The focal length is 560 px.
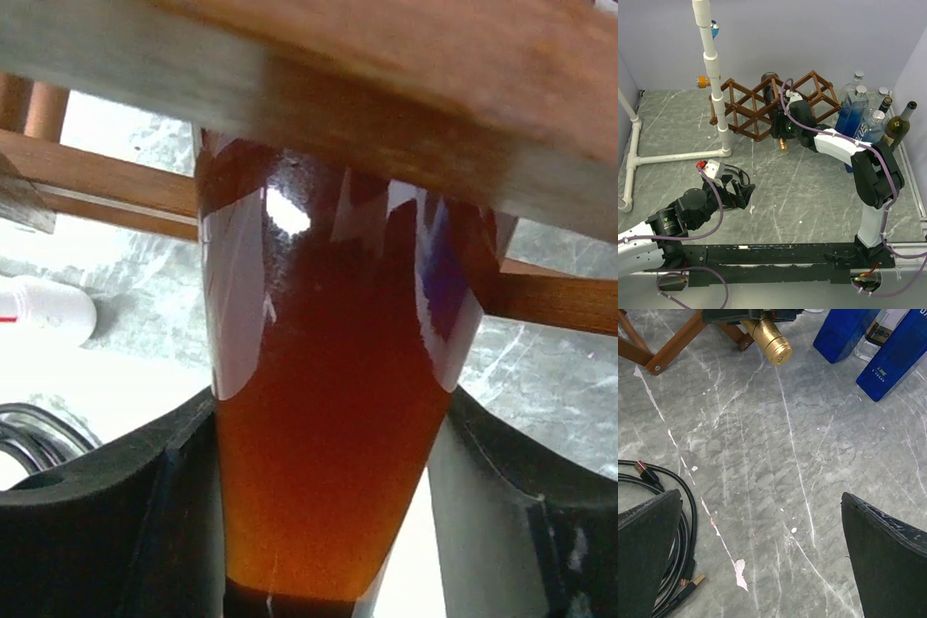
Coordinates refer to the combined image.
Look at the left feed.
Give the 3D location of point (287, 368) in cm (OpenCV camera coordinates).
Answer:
(-0.3, 0.9, 8.9)

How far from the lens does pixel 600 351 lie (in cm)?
20.5

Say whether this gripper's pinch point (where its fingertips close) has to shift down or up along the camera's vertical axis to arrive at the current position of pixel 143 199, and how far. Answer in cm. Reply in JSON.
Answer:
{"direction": "up", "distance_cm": 4.2}

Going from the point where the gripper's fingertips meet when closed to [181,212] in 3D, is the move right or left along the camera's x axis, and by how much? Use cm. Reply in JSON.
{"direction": "left", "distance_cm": 3.7}

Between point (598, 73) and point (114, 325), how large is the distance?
304 mm

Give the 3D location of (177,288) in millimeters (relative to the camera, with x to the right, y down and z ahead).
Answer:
(-66, -10, 293)

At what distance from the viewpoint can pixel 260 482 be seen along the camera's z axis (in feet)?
0.33

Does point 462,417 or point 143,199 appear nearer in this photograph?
point 462,417

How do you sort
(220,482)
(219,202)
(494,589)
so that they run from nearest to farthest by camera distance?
(494,589), (219,202), (220,482)

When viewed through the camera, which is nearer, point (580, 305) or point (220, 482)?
point (580, 305)

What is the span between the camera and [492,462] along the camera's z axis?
0.08 metres

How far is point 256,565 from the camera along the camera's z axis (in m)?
0.11

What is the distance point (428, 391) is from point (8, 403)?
0.979 feet

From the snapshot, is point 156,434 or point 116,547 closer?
point 116,547

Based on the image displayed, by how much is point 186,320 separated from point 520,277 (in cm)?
21.5

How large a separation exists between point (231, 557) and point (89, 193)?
80 mm

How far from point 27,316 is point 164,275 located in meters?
0.07

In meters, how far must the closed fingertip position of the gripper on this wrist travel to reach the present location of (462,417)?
0.05

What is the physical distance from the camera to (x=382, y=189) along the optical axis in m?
0.07

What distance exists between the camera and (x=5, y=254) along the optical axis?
1.145ft

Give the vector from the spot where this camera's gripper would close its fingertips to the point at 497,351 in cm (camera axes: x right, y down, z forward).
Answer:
(6.9, 0.0, 7.2)

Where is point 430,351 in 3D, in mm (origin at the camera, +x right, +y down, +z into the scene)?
(20, 7, 89)

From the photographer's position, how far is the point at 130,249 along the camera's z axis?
0.31 metres

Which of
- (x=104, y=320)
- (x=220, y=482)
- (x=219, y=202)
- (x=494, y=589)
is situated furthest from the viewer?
(x=104, y=320)

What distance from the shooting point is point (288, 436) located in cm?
9.4

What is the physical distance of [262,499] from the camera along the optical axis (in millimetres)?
102
